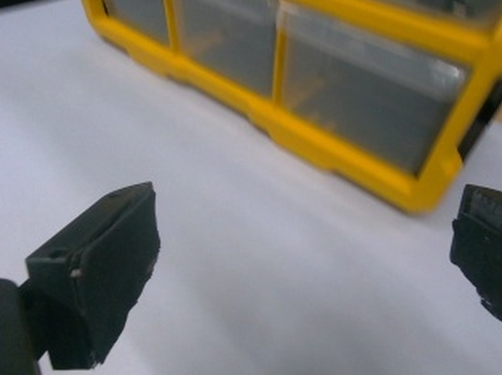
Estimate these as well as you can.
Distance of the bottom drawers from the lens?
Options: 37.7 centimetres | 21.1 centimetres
21.1 centimetres
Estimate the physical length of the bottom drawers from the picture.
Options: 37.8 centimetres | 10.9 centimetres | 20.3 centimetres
10.9 centimetres
